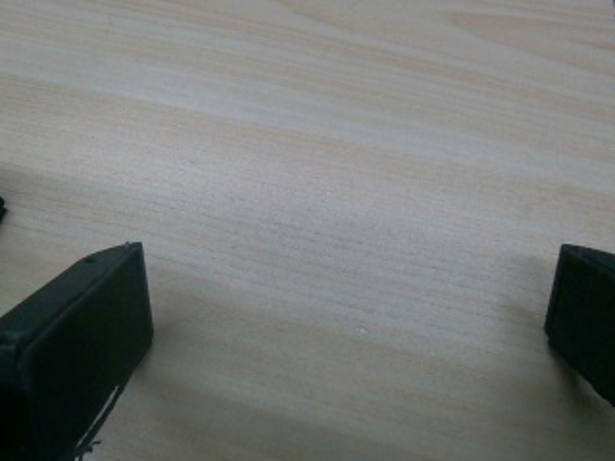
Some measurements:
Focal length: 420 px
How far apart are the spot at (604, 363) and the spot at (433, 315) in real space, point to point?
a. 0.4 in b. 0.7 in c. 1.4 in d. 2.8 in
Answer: c
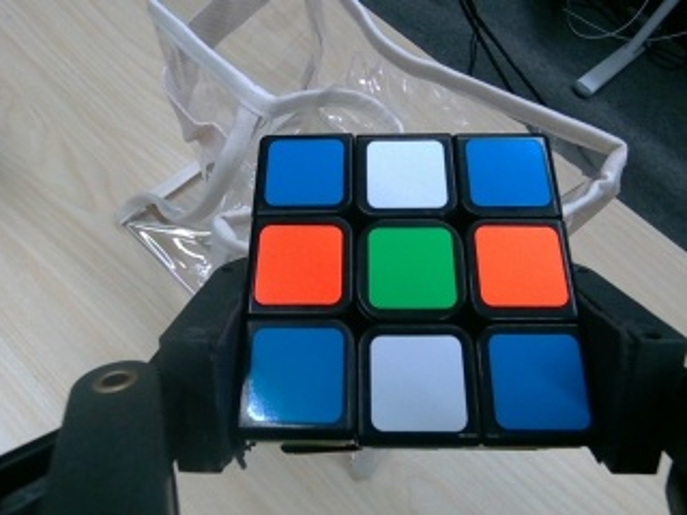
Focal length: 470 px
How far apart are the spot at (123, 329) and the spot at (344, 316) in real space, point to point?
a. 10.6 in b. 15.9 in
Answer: a
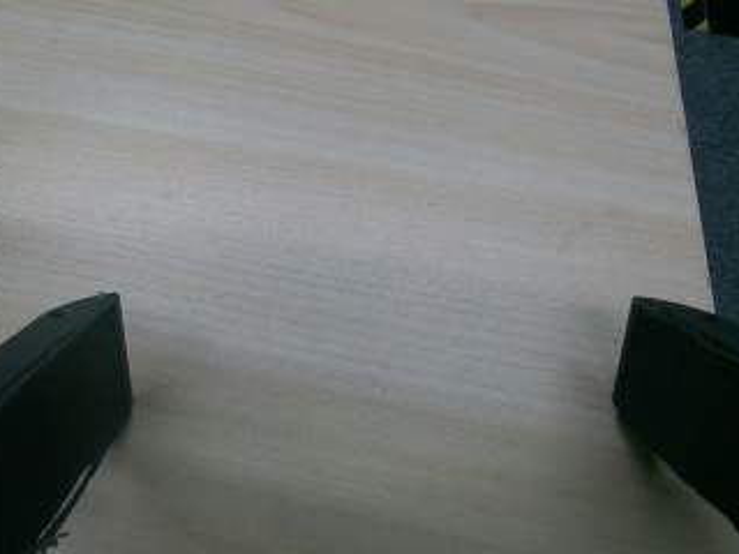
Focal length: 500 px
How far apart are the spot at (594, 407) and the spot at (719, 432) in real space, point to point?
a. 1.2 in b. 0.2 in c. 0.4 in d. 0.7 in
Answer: a
